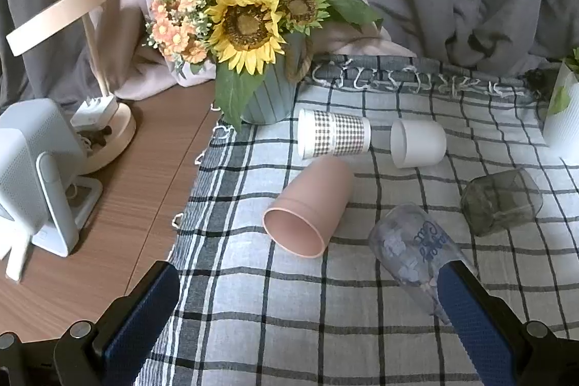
**Question:** Which way across the photo must the white cup seen at x=417, y=144 be dragged so that it reaches the pink cup seen at x=309, y=206? Answer right or left.
**Answer:** left

**Question:** Across the image, toward the white cup seen at x=417, y=144, which way does the checked cloth seen at x=312, y=339 need to go? Left or right?
**Answer:** right

**Question:** which way does the sunflower vase need to move to get to the white cup seen at x=417, y=144? left or right?
**Answer:** right

